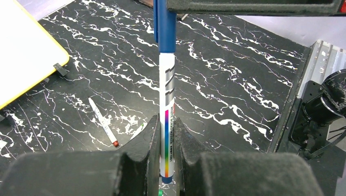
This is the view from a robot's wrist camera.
pixel (142, 100) vs the blue cap at (166, 28) depth delta (centimetres): 30.2
pixel (289, 145) depth beyond the whitish pen at (167, 102) (centimetres): 25.8
estimated depth of pixel (93, 96) (centimetres): 40.3
pixel (293, 103) distance from viewpoint (centimetres): 42.9
